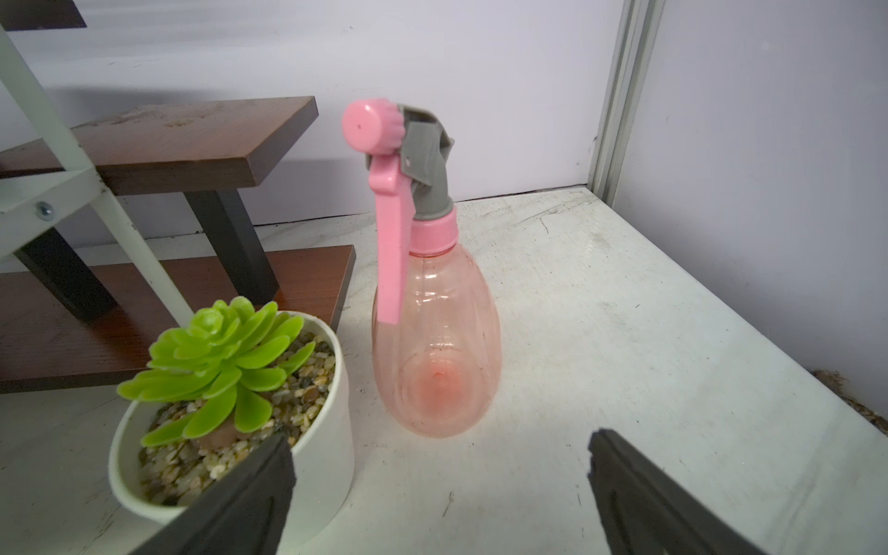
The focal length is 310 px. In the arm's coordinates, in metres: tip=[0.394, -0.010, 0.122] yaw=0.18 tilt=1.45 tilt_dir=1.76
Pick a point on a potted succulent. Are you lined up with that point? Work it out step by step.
Potted succulent: at (189, 432)
Where the gripper would land if lowered vertically: below the image
Gap right in the image ≈ -0.085 m
Gap up in the image ≈ 0.006 m
Image right, in the arm's axes = (cos(yaw), sin(yaw)) = (cos(0.18), sin(0.18)) = (0.984, 0.179)
Image up, in the arm's axes = (-sin(yaw), cos(yaw)) = (-0.179, 0.984)
Move = gap right × image right + gap up × image up = -0.085 × (0.984, 0.179) + 0.006 × (-0.179, 0.984) = (-0.085, -0.009) m
Goal = tip + move = (0.394, -0.010) + (-0.085, -0.009) = (0.309, -0.019) m
Distance to move = √((-0.085)² + (-0.009)²) = 0.085 m
Lined up (within 0.02 m)? 0.085 ≥ 0.02, so no
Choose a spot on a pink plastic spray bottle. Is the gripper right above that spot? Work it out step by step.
Pink plastic spray bottle: at (436, 320)
Where the gripper would land if lowered vertically: below the image
Gap right in the image ≈ -0.004 m
Gap up in the image ≈ 0.068 m
Image right, in the arm's axes = (cos(yaw), sin(yaw)) = (cos(0.18), sin(0.18)) = (0.984, 0.179)
Image up, in the arm's axes = (-sin(yaw), cos(yaw)) = (-0.179, 0.984)
Move = gap right × image right + gap up × image up = -0.004 × (0.984, 0.179) + 0.068 × (-0.179, 0.984) = (-0.016, 0.066) m
Goal = tip + move = (0.394, -0.010) + (-0.016, 0.066) = (0.378, 0.056) m
Distance to move = √((-0.016)² + 0.066²) = 0.068 m
Lined up (within 0.02 m)? 0.068 ≥ 0.02, so no
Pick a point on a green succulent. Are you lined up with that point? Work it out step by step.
Green succulent: at (211, 359)
Where the gripper would land if lowered vertically: below the image
Gap right in the image ≈ -0.089 m
Gap up in the image ≈ 0.030 m
Image right, in the arm's axes = (cos(yaw), sin(yaw)) = (cos(0.18), sin(0.18)) = (0.984, 0.179)
Image up, in the arm's axes = (-sin(yaw), cos(yaw)) = (-0.179, 0.984)
Move = gap right × image right + gap up × image up = -0.089 × (0.984, 0.179) + 0.030 × (-0.179, 0.984) = (-0.093, 0.014) m
Goal = tip + move = (0.394, -0.010) + (-0.093, 0.014) = (0.301, 0.004) m
Distance to move = √((-0.093)² + 0.014²) = 0.094 m
Lined up (within 0.02 m)? 0.094 ≥ 0.02, so no
